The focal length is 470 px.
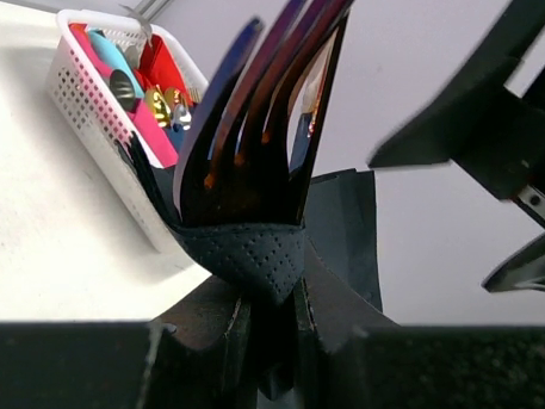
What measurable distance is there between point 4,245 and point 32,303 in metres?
0.064

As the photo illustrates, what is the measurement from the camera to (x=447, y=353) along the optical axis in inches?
1.29

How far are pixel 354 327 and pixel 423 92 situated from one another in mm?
748

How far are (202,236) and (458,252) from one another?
77.4cm

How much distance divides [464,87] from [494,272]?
0.096 metres

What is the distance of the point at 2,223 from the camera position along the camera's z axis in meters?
0.464

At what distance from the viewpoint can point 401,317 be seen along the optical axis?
2.773ft

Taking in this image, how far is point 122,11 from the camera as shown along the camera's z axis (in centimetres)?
88.3

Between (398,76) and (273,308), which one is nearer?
(273,308)

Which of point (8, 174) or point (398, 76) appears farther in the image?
point (398, 76)

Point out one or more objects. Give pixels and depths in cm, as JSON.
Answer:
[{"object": "near-black paper napkin", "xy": [243, 251], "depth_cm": 9.0}]

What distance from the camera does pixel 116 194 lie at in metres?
0.614

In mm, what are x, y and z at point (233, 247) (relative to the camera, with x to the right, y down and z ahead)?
(-7, 8, 89)

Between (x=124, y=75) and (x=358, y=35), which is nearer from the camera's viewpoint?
(x=124, y=75)

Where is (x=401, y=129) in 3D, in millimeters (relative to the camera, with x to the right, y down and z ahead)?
(63, -37, 226)

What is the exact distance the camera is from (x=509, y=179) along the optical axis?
25.4 centimetres

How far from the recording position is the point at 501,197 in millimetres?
259

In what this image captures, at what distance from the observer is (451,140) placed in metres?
0.253
